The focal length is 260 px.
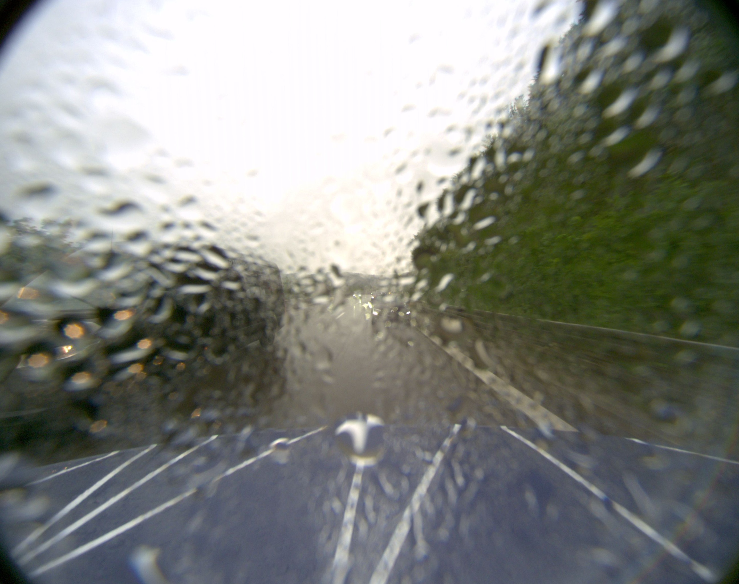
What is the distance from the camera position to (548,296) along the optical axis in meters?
7.80

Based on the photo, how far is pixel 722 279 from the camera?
3.90 meters

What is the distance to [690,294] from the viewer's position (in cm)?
451

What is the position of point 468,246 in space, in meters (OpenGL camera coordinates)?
(6.31, 3.16, -16.84)

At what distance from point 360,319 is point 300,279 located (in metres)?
35.0

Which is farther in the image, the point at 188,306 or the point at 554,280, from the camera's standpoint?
the point at 554,280

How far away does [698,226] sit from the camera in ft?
15.5

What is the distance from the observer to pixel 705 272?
173 inches

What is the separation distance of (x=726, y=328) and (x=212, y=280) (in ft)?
27.7

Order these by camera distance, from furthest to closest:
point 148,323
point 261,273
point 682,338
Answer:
point 261,273 > point 682,338 > point 148,323

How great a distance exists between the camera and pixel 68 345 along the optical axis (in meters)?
2.80

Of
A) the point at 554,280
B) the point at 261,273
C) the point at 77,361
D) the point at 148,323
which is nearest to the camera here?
the point at 77,361

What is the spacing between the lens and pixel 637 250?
228 inches

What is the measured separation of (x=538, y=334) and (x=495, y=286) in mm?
7360

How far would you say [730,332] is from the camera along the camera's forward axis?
3.73 m

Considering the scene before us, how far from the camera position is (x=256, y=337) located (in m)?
6.57

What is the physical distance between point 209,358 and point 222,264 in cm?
207

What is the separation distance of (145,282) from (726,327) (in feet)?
31.0

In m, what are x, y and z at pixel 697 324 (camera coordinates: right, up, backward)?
(5.26, -0.48, -4.18)

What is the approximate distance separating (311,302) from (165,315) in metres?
28.3

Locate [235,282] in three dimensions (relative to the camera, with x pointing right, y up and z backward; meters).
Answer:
(-3.08, 0.28, -5.88)

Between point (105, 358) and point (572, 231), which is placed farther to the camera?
point (572, 231)

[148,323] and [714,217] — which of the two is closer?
[148,323]
